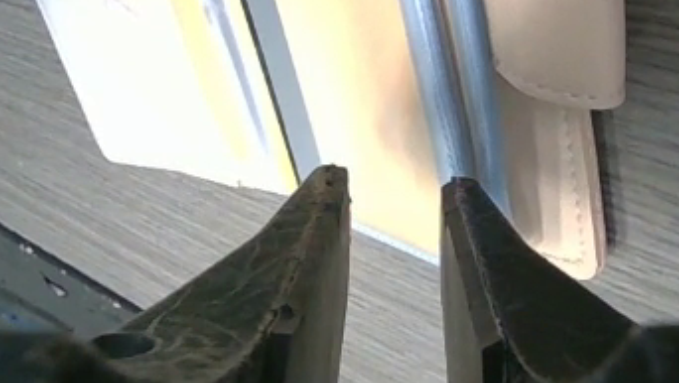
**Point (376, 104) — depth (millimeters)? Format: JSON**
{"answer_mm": 162}

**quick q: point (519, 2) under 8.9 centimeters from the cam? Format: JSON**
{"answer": false}

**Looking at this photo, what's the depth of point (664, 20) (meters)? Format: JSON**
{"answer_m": 0.127}

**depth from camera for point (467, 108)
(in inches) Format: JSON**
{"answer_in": 5.9}

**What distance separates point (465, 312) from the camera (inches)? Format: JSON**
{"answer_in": 3.9}

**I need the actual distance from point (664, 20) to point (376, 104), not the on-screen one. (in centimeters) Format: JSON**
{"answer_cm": 5.6}

